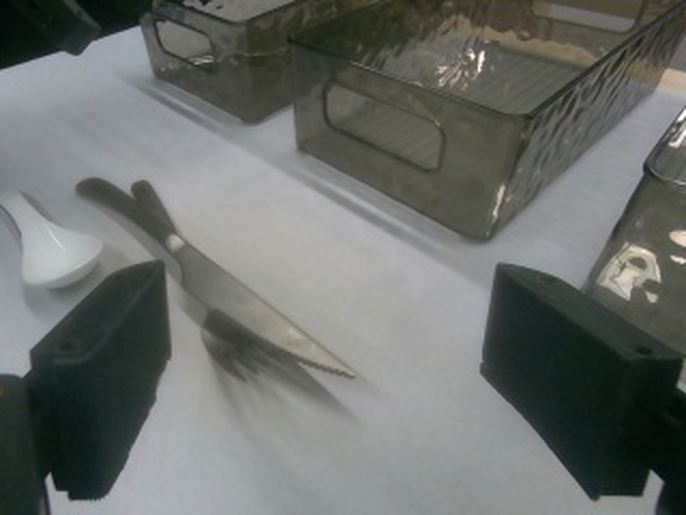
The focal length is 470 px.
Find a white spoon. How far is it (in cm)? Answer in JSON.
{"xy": [63, 252], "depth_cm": 25.5}
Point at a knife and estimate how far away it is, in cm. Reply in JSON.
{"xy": [219, 292], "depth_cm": 24.2}
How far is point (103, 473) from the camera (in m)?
0.070
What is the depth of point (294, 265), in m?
0.253
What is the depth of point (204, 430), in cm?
19.0
